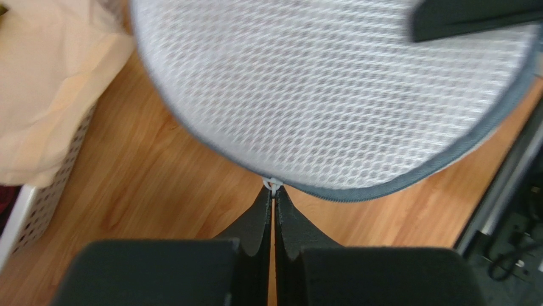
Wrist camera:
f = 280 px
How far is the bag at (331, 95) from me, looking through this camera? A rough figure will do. 5 in
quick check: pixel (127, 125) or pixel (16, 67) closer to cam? pixel (16, 67)
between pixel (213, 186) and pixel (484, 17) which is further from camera pixel (213, 186)
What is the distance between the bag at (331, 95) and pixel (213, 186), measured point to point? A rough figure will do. 8 in
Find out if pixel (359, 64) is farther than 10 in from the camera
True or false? false
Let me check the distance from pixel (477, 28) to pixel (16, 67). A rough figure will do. 11 in
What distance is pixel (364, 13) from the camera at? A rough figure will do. 5 in
